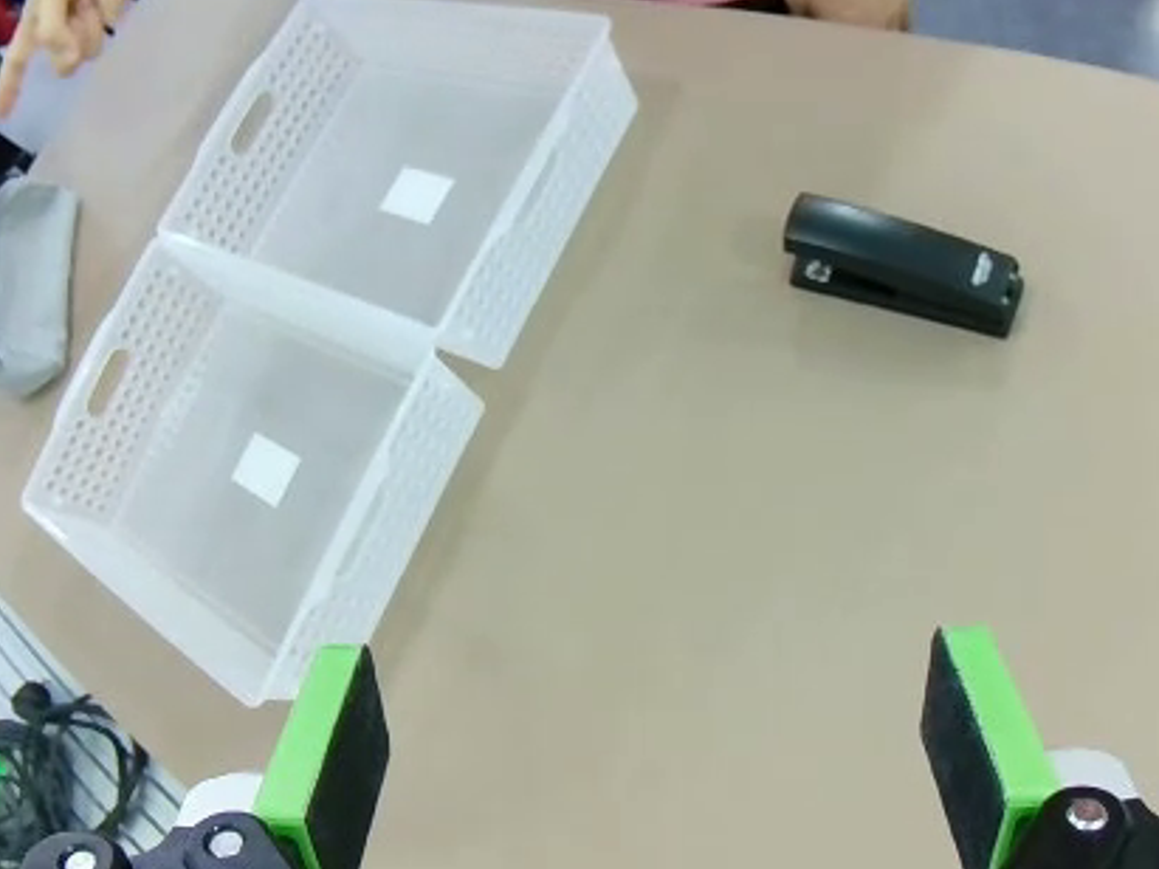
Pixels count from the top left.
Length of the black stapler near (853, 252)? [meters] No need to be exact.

0.12 meters

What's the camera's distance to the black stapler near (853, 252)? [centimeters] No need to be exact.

48 centimeters

